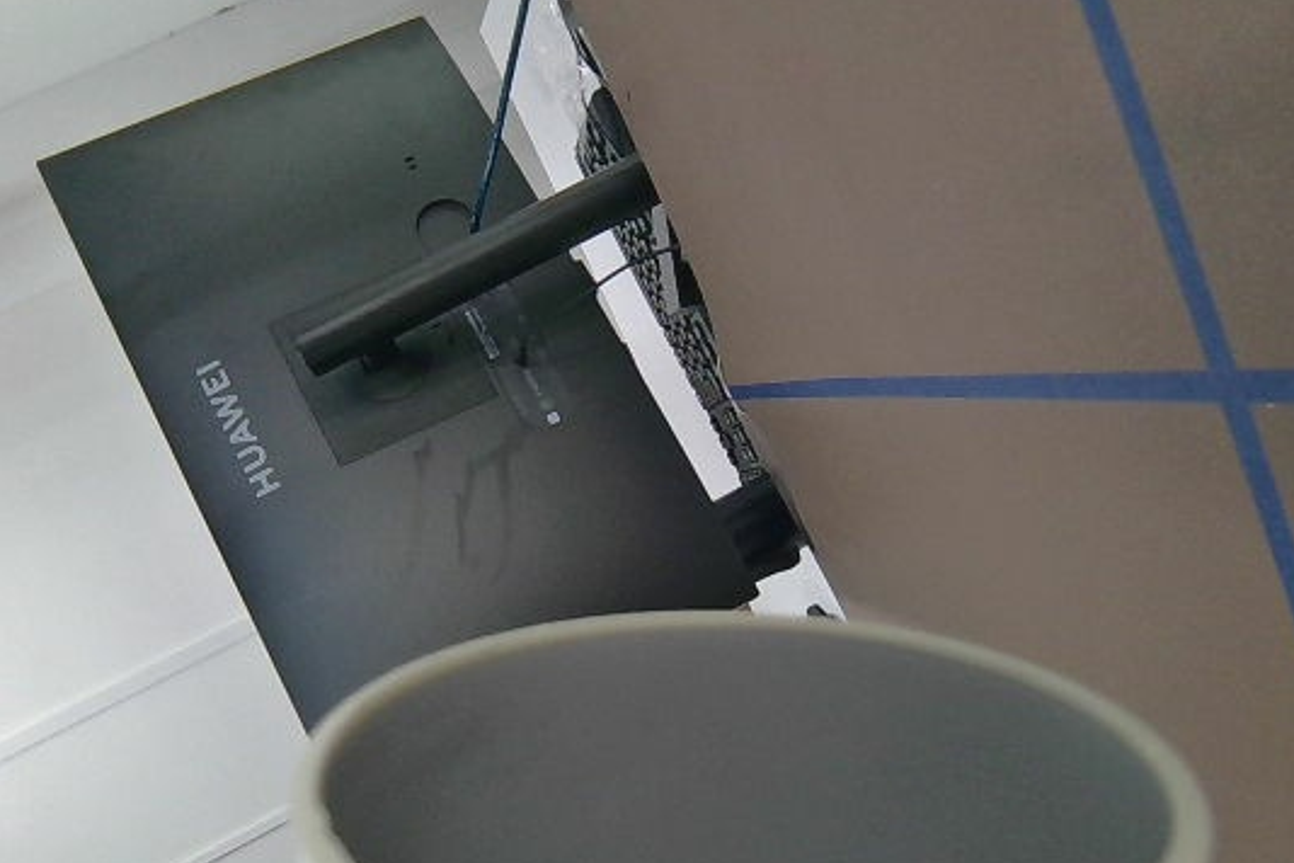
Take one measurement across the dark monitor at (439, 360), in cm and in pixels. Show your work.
Real span ≈ 31.6 cm
Endpoints: (188, 480), (593, 287)
Apparent span = sqrt((593 - 188)^2 + (480 - 287)^2) = 449 px
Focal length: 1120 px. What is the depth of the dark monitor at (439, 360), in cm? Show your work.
Depth = focal length * real span / apparent span = 1120 * 31.6 / 449 = 78.8 cm
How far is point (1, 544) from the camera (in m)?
2.393
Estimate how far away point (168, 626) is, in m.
2.478
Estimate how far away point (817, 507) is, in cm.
67.8
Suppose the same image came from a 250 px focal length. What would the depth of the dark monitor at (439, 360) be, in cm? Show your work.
Depth = focal length * real span / apparent span = 250 * 31.6 / 449 = 17.6 cm
